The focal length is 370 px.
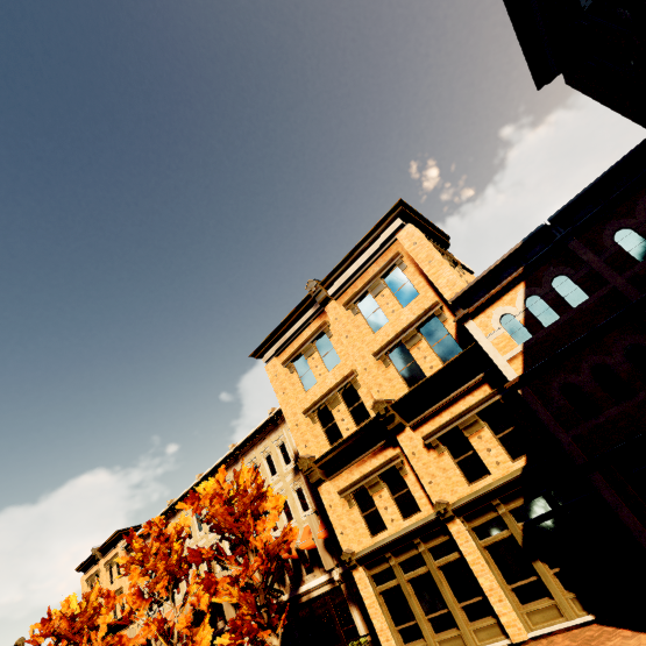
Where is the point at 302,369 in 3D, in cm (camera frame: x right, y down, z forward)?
(-113, 245, 1981)

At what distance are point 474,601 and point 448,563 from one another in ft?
4.00

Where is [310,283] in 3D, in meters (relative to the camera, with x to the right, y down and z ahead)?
(-0.67, -2.05, 19.05)

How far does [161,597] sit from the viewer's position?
2314 centimetres

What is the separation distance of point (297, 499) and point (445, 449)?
42.8ft

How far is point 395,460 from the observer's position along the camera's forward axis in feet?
51.0

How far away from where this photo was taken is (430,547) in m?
14.3

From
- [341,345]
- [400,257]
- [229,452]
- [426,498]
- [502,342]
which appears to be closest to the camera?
[502,342]

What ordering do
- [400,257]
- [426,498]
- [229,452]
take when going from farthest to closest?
[229,452] → [400,257] → [426,498]

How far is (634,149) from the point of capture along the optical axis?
11109mm

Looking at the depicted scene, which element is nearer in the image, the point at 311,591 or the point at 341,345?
the point at 341,345

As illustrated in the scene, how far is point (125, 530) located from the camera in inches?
1473

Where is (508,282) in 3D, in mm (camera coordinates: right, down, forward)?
(6337, -1416, 13040)

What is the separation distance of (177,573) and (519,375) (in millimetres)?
22313

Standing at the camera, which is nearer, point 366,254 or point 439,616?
point 439,616

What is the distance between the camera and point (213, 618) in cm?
2727

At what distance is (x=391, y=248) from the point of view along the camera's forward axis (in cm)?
1725

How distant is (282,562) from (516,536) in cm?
1088

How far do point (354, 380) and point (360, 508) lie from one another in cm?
551

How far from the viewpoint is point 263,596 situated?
17170 mm

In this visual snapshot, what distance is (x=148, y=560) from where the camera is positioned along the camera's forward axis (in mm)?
23219

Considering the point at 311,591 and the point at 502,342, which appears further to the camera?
the point at 311,591

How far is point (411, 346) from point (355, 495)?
7.10 m
